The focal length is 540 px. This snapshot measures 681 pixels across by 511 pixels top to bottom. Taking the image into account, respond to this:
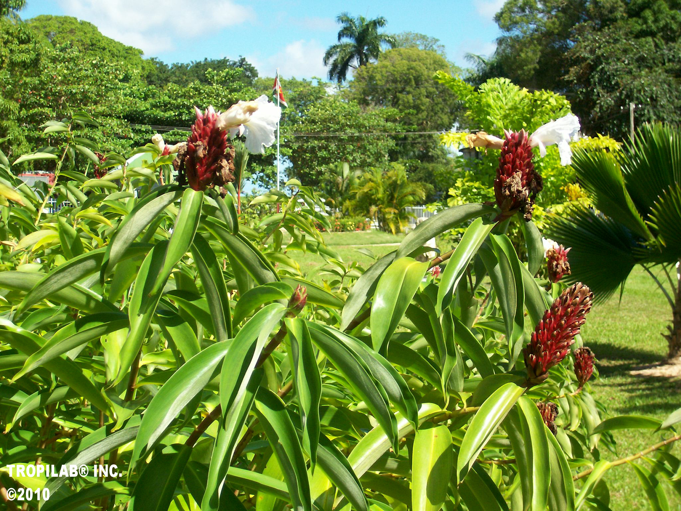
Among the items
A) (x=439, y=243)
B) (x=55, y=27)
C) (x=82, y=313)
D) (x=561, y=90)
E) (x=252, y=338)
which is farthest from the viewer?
(x=55, y=27)

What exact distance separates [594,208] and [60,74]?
1743 cm

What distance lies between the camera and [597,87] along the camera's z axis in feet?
65.1

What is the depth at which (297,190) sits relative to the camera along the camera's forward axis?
1.97 metres

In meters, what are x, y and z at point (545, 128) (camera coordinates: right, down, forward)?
(0.41, -0.25, 1.07)

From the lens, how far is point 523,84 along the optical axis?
24625mm

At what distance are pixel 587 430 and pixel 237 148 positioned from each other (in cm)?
163

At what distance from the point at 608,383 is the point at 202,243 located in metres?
5.60

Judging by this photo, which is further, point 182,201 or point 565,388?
point 565,388

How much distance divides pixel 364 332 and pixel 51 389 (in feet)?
2.21

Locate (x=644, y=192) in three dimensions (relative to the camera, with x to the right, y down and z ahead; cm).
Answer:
(284, -59, 501)

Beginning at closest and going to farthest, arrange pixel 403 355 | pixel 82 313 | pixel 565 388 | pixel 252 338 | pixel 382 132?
pixel 252 338 < pixel 403 355 < pixel 82 313 < pixel 565 388 < pixel 382 132

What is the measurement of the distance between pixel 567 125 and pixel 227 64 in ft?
144

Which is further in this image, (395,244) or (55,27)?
(55,27)

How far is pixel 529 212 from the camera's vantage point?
0.90m

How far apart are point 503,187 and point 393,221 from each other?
18.7m

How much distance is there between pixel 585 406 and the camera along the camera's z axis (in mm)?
1499

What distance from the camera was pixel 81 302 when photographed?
2.87 feet

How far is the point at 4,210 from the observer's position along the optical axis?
5.18 ft

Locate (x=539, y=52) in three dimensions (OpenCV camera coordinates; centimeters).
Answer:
(876, -892, 2355)

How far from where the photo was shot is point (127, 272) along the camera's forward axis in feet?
2.92

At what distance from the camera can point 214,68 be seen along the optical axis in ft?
132

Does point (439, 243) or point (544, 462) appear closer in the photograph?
point (544, 462)
